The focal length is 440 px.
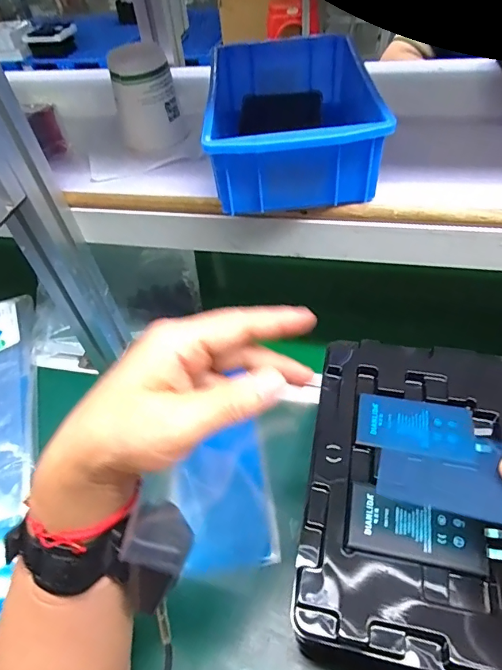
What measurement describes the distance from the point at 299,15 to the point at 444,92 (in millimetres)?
2337

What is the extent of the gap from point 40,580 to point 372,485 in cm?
21.5

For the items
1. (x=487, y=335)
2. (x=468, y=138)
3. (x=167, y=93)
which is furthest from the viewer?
(x=487, y=335)

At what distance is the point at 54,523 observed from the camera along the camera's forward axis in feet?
0.794

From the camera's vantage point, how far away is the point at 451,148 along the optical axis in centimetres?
47.0

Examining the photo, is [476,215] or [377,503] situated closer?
[377,503]

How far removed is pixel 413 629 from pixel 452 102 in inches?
18.58

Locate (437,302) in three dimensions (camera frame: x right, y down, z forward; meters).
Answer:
(0.275, -0.048, 0.653)

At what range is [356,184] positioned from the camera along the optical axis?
0.330 m

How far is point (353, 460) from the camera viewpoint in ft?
1.046

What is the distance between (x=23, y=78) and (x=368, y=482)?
581 millimetres

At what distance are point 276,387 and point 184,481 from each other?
0.224m

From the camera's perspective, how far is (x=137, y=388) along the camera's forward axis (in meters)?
0.215

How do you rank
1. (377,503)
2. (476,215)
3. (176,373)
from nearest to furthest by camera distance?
(176,373)
(377,503)
(476,215)

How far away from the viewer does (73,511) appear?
0.238 metres

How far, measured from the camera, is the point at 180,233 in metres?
0.413

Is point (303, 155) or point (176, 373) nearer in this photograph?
point (176, 373)

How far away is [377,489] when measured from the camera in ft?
1.003

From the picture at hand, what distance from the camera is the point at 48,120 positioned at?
1.348 feet

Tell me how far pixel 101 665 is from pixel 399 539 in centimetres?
21.4

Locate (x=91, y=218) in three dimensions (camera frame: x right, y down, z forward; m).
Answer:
(-0.151, -0.109, 0.420)

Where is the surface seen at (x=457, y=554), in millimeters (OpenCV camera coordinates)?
(129, 137, 278)

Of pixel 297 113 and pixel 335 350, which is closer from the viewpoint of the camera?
pixel 335 350
